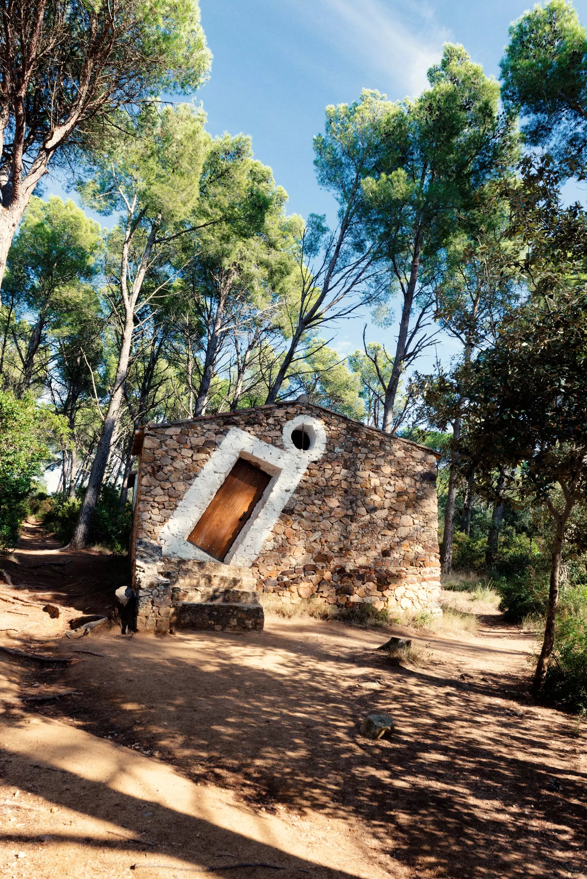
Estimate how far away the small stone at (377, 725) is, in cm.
438.7
